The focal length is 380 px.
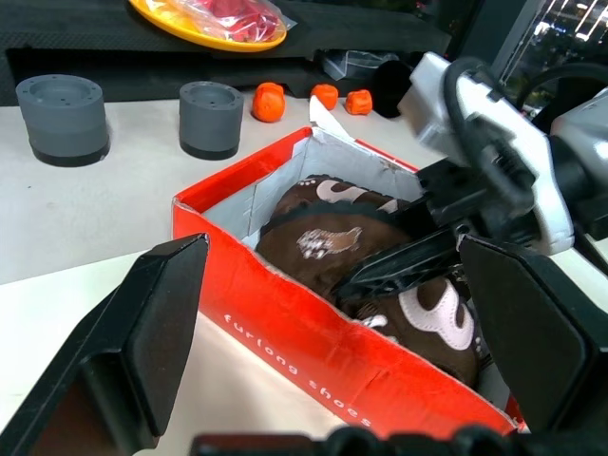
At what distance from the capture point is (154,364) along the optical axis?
6.7 centimetres

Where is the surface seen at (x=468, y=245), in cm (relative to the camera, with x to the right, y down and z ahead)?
(4.5, 0.5, 10.1)

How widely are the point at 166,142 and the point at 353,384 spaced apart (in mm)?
321

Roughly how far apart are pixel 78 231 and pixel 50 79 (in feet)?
0.488

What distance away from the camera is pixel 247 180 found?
10.65 inches

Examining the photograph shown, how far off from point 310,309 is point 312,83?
1.463 feet

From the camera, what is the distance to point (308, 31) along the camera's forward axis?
0.500 metres

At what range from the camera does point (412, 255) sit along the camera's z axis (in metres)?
0.192

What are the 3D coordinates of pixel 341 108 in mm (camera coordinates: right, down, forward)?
(58, -180, 568)

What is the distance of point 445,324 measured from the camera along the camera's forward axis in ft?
0.680

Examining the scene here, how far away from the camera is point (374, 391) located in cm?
19.5

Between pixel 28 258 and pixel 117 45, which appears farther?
pixel 117 45

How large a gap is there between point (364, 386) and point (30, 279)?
226 millimetres

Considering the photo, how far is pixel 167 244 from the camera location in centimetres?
8.7

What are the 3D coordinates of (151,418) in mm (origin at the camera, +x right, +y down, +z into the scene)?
(-27, 35, 67)

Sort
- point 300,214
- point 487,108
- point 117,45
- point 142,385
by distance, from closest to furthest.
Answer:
point 142,385
point 487,108
point 300,214
point 117,45

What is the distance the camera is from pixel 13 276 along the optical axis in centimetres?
24.7

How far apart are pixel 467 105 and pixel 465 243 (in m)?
0.076

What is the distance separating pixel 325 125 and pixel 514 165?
0.609ft

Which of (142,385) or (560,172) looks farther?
(560,172)

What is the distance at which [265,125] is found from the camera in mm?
478

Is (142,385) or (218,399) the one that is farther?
(218,399)

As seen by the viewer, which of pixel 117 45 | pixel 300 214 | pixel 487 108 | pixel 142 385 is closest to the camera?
pixel 142 385
